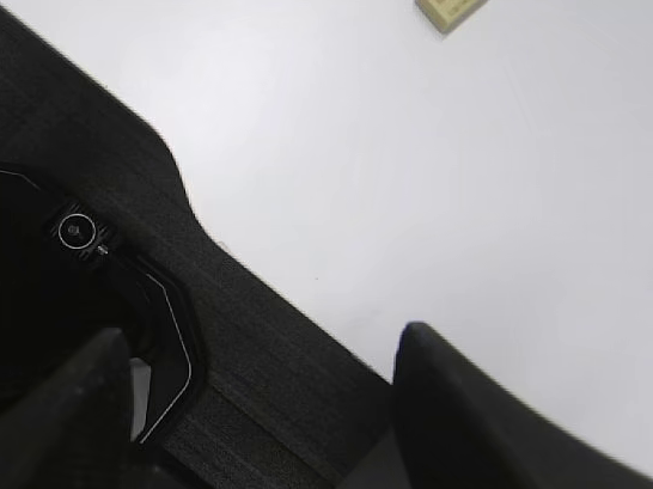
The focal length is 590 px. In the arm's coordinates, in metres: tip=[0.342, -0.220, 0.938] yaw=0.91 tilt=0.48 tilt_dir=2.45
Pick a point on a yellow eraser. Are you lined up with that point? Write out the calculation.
Yellow eraser: pixel (444, 1)
Going straight down, the gripper lands at: (250, 291)
Gap right in the picture ≈ 0.088 m
Gap up in the picture ≈ 0.147 m
Picture right, in the arm's axes = (cos(yaw), sin(yaw)) = (cos(0.91), sin(0.91)) = (0.614, 0.790)
Picture up, in the arm's axes = (-sin(yaw), cos(yaw)) = (-0.790, 0.614)
Move = gap right · picture right + gap up · picture up = 0.088 · (0.614, 0.790) + 0.147 · (-0.790, 0.614) = (-0.062, 0.160) m
New position = tip + move = (0.342, -0.220) + (-0.062, 0.160) = (0.280, -0.060) m
Distance to move = √((-0.062)² + 0.160²) = 0.172 m
Lined up (within 0.02 m)? 0.172 ≥ 0.02, so no
